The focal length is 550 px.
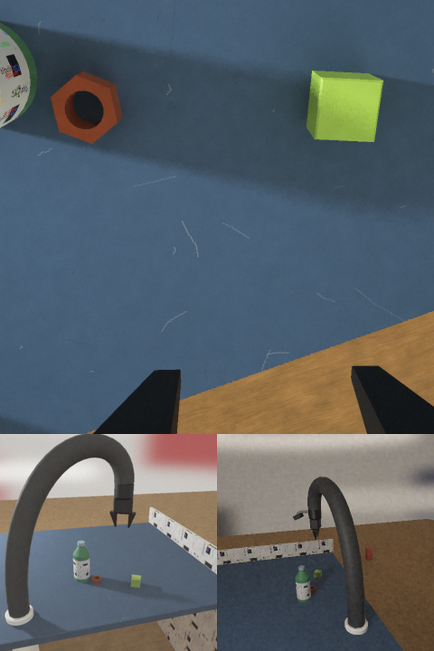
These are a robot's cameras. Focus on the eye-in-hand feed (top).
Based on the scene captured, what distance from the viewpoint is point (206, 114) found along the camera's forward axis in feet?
1.234

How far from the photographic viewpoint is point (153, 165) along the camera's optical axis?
0.390 meters

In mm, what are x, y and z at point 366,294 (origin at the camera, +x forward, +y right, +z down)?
(426, 117, 60)

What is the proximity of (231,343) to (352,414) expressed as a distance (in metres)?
1.025

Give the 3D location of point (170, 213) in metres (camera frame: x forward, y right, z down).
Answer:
(0.403, -0.034, -0.003)

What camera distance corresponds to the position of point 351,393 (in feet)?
4.316

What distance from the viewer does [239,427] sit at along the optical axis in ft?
4.445

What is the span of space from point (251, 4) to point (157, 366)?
11.28 inches

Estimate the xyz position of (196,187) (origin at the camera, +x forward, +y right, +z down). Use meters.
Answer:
(0.395, -0.015, -0.021)

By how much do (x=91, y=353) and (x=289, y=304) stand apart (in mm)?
165

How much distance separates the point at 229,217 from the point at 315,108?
104mm

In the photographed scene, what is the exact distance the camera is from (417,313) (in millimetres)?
432

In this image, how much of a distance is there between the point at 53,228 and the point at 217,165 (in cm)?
12.9

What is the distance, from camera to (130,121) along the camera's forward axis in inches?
14.90

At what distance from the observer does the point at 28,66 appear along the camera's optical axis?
0.353 m

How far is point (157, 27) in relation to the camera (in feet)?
1.168

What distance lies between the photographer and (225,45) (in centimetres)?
36.0
